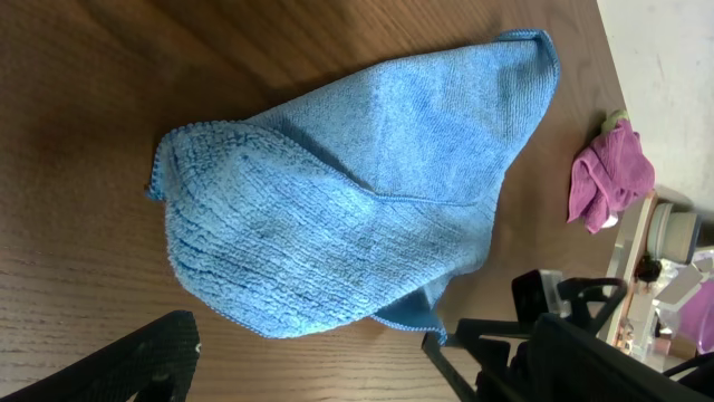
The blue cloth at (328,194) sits 11cm from the gripper's fingertips.
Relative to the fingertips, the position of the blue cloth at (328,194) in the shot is higher.
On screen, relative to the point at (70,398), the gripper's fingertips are higher.
